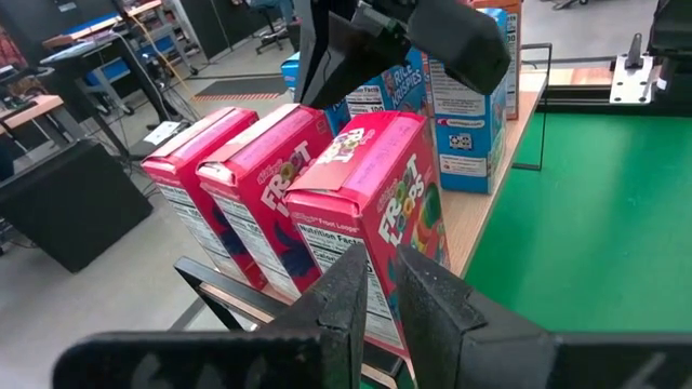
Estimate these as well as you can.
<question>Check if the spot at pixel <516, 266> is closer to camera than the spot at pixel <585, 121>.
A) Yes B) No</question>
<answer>A)</answer>
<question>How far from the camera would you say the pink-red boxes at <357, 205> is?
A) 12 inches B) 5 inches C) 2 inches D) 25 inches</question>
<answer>B)</answer>
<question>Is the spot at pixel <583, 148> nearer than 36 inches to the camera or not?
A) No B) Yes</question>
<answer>B)</answer>
